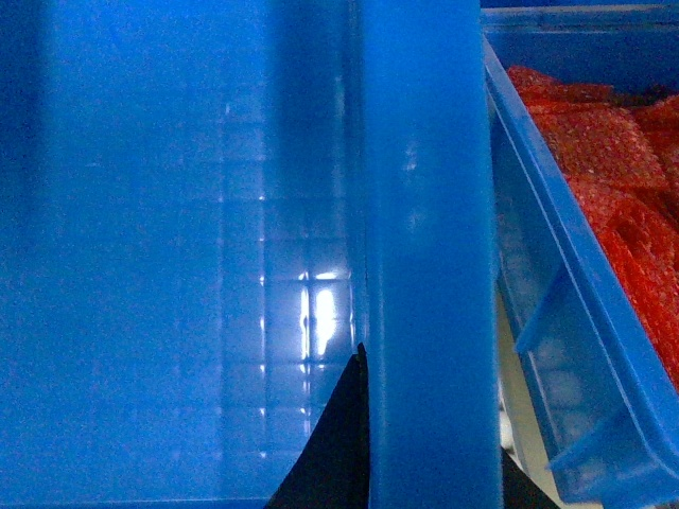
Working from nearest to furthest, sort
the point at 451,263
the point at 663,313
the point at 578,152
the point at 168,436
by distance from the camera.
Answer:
the point at 451,263, the point at 168,436, the point at 663,313, the point at 578,152

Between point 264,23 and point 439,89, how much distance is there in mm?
212

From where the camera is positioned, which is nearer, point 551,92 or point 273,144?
point 273,144

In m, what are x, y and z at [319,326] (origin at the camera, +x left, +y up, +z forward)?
(0.013, -0.031, 0.212)

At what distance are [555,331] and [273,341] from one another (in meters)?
0.193

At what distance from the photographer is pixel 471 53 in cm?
6.1

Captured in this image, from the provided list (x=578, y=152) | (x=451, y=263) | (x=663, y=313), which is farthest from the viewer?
(x=578, y=152)

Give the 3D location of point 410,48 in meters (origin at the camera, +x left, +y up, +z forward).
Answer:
(-0.009, 0.031, 0.061)

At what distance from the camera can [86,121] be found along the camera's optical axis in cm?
22.8

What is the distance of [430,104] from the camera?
0.199ft

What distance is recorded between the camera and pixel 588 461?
264 millimetres

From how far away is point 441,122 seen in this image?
0.060 m

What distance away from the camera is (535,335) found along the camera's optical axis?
317 mm

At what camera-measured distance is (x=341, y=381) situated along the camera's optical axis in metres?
0.084

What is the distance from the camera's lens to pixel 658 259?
388 millimetres

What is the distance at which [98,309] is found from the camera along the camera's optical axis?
0.702 feet

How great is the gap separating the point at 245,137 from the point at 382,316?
0.191 meters

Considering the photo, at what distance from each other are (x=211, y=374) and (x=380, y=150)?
0.584ft

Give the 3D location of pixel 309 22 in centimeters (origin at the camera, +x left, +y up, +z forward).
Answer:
(2.0, 13.2, 23.0)

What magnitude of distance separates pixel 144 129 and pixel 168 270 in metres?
0.079

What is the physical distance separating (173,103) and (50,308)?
0.125 m

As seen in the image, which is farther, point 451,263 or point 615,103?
point 615,103
